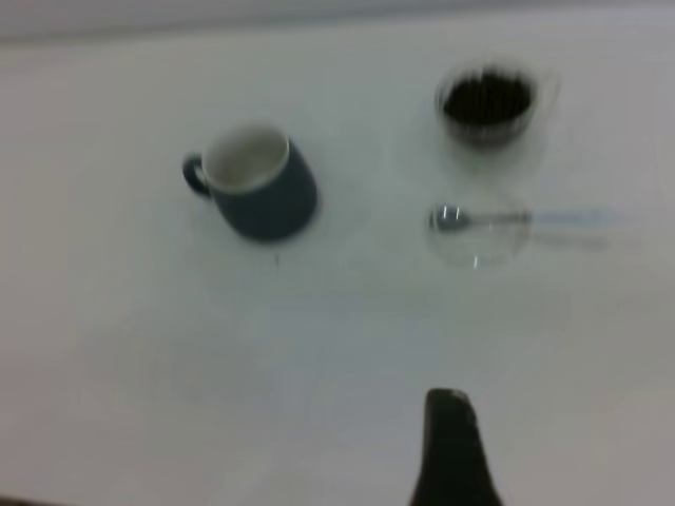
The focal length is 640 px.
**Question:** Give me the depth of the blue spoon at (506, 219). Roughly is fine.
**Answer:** 22 inches

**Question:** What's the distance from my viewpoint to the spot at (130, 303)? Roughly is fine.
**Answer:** 24 inches

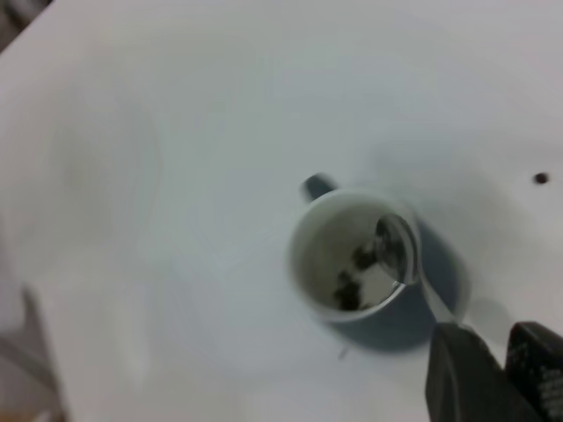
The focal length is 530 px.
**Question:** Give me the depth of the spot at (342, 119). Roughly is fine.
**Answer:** 18 inches

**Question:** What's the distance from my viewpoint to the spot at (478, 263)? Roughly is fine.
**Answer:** 14 inches

